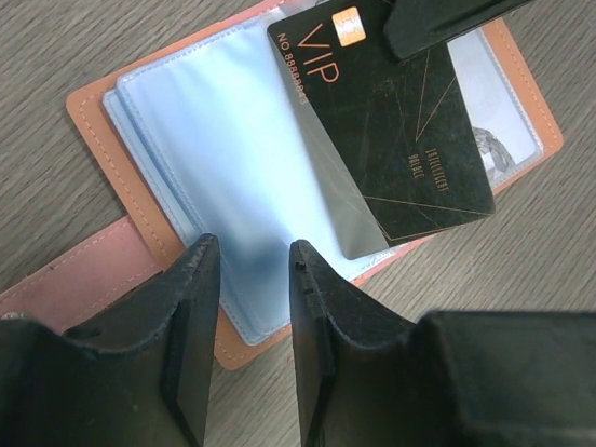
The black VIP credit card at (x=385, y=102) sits 6.4cm from the gripper's fingertips.
